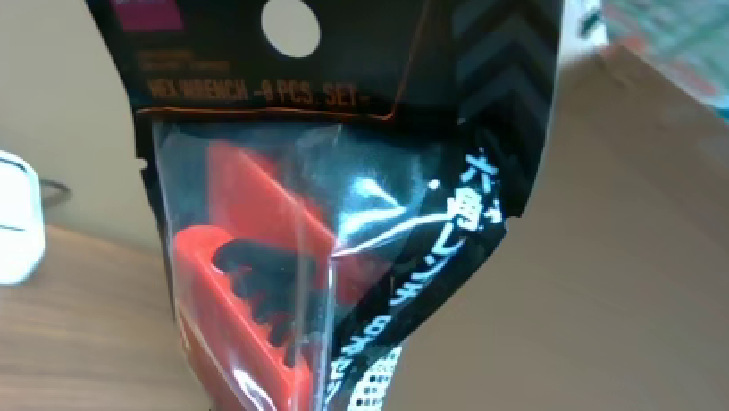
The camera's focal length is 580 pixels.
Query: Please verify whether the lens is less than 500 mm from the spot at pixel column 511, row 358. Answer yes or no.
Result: no
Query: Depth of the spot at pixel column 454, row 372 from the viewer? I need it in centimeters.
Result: 112.3 cm
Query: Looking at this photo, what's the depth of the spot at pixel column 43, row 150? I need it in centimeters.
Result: 64.5 cm
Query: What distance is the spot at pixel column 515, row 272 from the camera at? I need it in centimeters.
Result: 114.8 cm
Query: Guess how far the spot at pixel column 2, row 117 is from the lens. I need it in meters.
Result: 0.586 m
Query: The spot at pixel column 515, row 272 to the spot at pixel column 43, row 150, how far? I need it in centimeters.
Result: 85.4 cm
